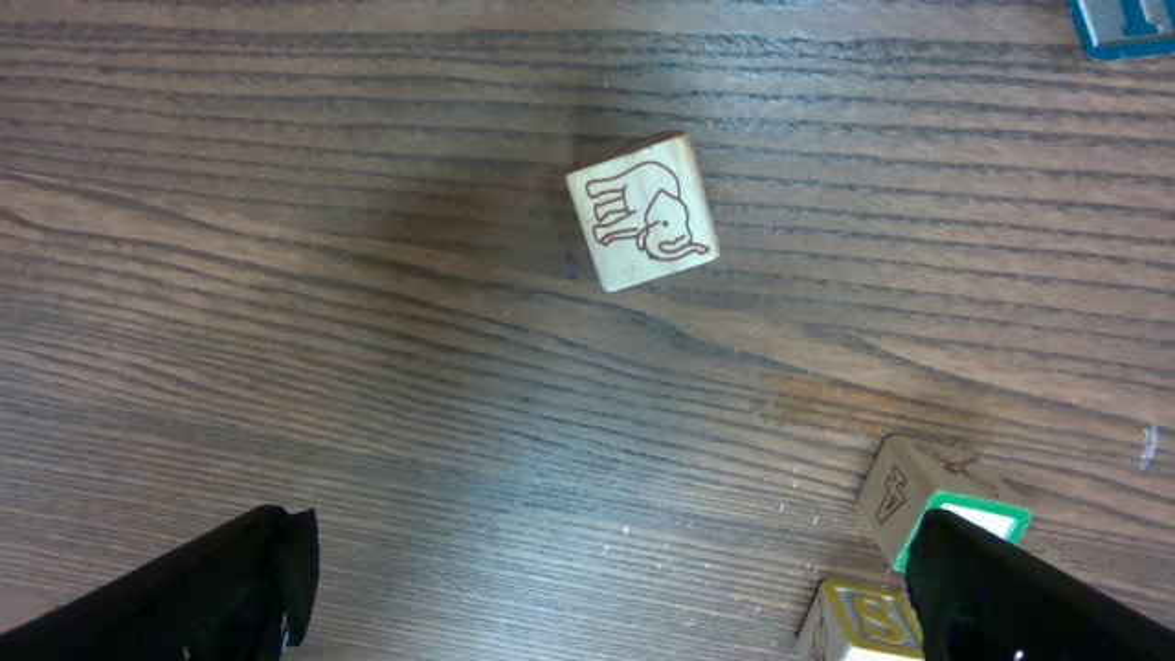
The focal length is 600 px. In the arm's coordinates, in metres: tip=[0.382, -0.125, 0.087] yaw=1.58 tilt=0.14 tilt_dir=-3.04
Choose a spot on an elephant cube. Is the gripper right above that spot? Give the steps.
Elephant cube: pixel (641, 215)
Spot straight below the gripper: (592, 346)
Gap right in the picture ~ 0.011 m
Gap up in the picture ~ 0.044 m
Picture right, in the arm's axes = (cos(yaw), sin(yaw)) = (cos(1.58), sin(1.58)) = (-0.009, 1.000)
Picture up, in the arm's axes = (-sin(yaw), cos(yaw)) = (-1.000, -0.009)
Move = gap right * picture right + gap up * picture up = 0.011 * (-0.009, 1.000) + 0.044 * (-1.000, -0.009) = (-0.044, 0.011) m
New position = tip + move = (0.382, -0.125) + (-0.044, 0.011) = (0.338, -0.114) m
Distance to move = sqrt((-0.044)**2 + 0.011**2) = 0.045 m
Lined up (within 0.02 m)? 0.045 >= 0.02, so no
